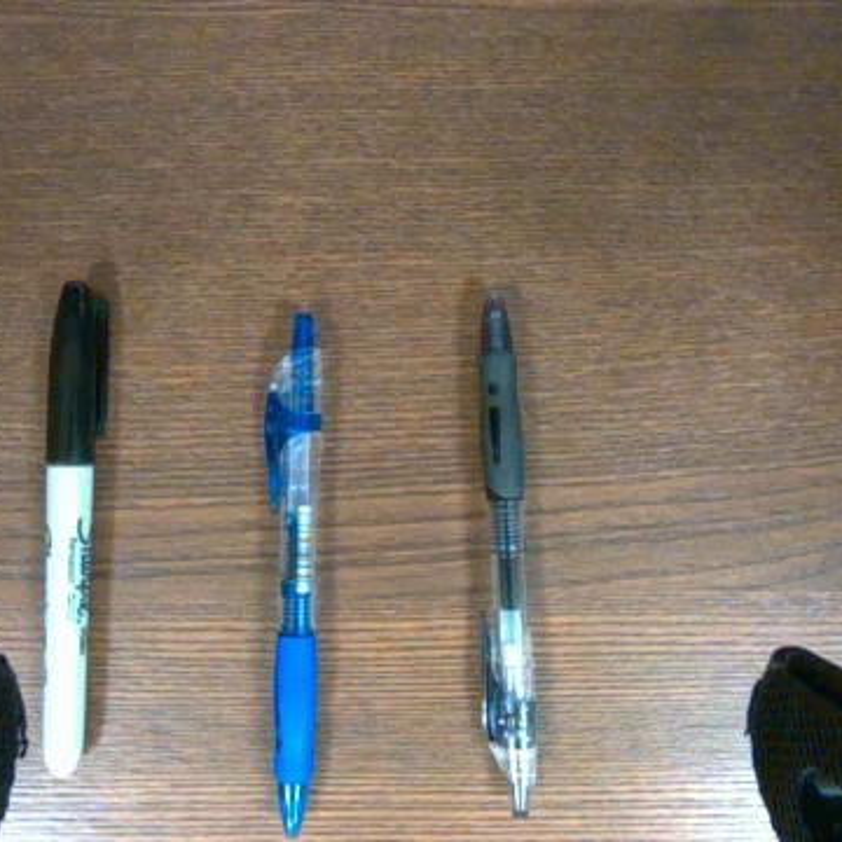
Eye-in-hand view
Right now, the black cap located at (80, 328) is 15 centimeters from the gripper tips.
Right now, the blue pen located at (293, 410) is 12 centimeters from the gripper tips.
